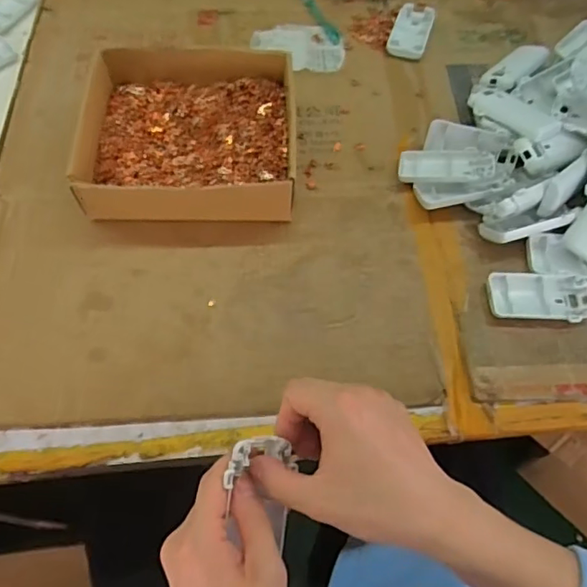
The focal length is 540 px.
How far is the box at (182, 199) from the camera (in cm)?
56.7
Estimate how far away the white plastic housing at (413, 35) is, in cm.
68.3
